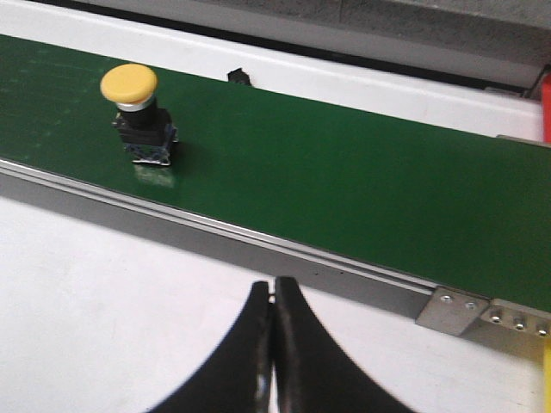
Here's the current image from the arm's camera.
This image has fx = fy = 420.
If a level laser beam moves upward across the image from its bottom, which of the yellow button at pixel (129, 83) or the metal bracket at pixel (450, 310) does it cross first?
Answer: The metal bracket.
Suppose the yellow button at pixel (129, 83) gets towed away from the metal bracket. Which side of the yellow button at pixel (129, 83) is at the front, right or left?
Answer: Left.
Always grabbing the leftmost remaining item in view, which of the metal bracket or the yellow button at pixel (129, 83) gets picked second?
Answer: The metal bracket.
